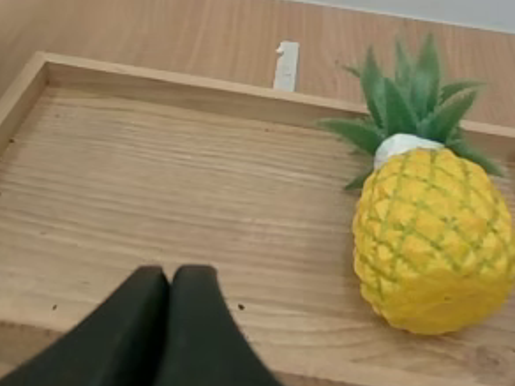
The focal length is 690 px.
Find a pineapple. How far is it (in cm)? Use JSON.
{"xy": [436, 242], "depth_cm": 22.1}
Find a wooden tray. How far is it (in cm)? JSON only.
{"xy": [103, 168], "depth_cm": 30.9}
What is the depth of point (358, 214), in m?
0.25
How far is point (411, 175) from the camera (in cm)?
24.3
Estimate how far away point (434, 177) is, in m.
0.24
